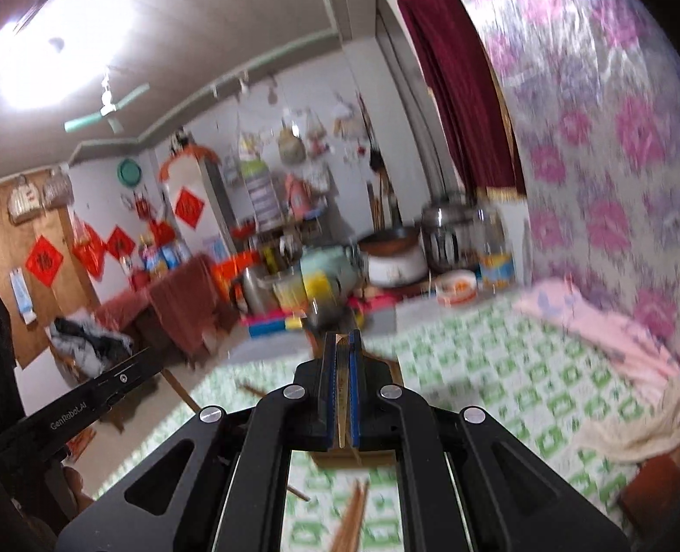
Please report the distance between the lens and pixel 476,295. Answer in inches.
25.1 in

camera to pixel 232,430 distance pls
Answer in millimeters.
66 mm

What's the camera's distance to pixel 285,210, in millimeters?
2277 mm

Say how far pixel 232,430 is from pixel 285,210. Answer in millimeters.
2341 mm

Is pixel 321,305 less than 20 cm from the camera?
no

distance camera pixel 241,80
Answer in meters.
1.674 m

